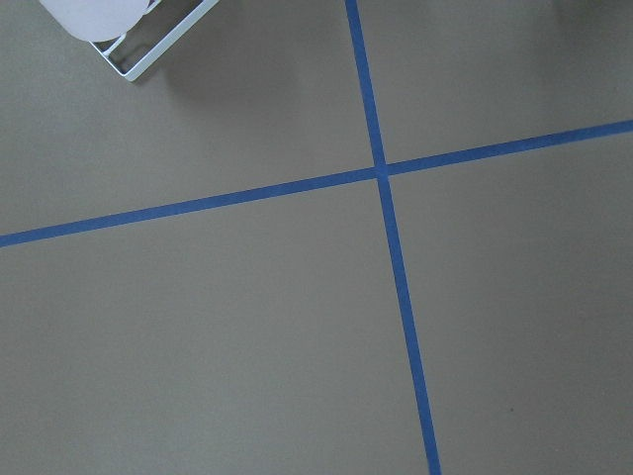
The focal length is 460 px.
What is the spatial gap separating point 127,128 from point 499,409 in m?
0.416

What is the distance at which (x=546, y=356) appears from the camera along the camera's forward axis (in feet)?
1.297

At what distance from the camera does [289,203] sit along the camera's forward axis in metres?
0.410

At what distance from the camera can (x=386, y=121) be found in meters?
0.404

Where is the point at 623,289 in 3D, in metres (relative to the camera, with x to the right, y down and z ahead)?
(0.262, 0.043, 0.391)

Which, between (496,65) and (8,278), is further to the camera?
(8,278)

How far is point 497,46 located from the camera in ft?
1.304

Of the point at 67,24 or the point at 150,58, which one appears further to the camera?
the point at 150,58

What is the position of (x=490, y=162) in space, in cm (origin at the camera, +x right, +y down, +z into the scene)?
(15.1, -6.7, 39.8)

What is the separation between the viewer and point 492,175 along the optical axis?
39.8 centimetres

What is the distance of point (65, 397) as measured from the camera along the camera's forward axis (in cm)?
42.5

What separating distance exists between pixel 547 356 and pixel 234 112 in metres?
0.348

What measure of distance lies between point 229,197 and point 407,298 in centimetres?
18.2

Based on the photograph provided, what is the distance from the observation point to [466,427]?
400mm

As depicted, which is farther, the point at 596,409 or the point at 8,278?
the point at 8,278

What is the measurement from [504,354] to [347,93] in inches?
10.49

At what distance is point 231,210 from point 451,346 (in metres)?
0.229

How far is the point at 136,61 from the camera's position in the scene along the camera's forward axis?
1.358ft

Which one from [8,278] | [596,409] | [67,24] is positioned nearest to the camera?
[67,24]

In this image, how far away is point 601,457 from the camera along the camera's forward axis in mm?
392

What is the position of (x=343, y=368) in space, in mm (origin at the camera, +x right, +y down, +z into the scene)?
(24, 115, 407)

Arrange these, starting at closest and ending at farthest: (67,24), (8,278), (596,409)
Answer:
(67,24), (596,409), (8,278)

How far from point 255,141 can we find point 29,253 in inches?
9.32
